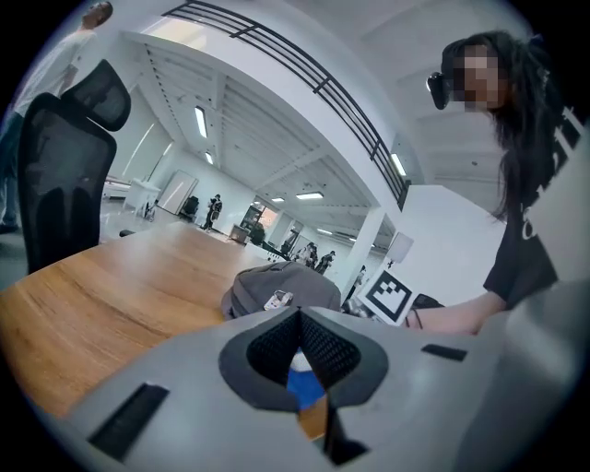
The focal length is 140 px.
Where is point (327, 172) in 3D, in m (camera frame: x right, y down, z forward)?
(0.625, -1.328, 2.682)

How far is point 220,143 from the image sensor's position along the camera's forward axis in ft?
10.899

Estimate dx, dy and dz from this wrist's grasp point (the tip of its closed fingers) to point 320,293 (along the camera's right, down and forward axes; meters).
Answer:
(0.056, 0.103, 0.257)

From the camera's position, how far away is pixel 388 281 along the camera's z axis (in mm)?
168

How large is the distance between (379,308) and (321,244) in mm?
4991

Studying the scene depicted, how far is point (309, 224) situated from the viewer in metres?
4.791

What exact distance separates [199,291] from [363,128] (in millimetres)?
3201

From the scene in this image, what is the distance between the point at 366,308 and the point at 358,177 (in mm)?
2354

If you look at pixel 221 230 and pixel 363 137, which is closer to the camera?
pixel 363 137

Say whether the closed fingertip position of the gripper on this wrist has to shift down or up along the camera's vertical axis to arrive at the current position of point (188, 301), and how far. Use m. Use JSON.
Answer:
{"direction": "down", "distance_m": 0.086}

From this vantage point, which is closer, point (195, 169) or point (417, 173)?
point (417, 173)

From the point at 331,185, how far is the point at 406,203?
1.958 metres

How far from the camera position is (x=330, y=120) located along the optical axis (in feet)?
5.314

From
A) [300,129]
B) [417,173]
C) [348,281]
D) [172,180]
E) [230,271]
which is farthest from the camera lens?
[172,180]

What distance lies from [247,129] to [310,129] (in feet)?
5.388

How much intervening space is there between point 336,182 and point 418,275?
2.536 m

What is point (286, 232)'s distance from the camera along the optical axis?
4.881m

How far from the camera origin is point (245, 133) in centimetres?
252.4

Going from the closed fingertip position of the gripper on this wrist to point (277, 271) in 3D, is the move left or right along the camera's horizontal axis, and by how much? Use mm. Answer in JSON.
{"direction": "left", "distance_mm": 62}

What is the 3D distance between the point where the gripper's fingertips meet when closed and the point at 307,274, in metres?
0.335

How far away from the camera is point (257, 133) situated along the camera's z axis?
239.0cm

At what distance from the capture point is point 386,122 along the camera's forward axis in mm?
2416

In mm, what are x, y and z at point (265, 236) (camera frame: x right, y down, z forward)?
(-1102, -28, 4821)

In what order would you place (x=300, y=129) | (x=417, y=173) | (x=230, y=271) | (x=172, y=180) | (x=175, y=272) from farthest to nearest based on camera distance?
(x=172, y=180) > (x=417, y=173) > (x=300, y=129) > (x=230, y=271) > (x=175, y=272)

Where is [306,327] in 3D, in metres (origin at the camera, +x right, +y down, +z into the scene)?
(0.007, 0.067, 0.092)

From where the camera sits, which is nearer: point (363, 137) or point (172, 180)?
point (363, 137)

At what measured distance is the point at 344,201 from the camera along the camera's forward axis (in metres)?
3.516
